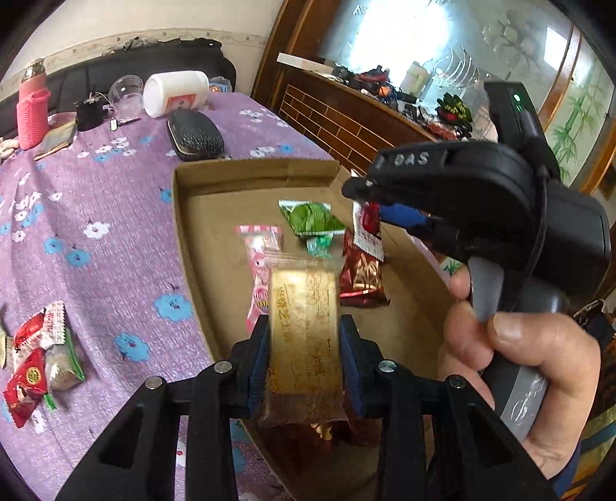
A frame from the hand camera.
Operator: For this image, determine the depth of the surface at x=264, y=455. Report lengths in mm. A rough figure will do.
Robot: 81
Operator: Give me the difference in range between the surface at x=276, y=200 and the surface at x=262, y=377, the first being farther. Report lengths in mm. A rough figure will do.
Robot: 172
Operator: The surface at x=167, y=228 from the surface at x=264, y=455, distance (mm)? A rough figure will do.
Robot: 189
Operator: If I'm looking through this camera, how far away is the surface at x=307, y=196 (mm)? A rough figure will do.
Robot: 280
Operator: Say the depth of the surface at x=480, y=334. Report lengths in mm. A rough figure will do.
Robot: 79
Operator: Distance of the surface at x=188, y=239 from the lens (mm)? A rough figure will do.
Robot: 183
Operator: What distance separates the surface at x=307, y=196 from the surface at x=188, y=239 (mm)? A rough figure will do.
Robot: 152
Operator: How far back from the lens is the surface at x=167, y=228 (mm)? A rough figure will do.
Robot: 184
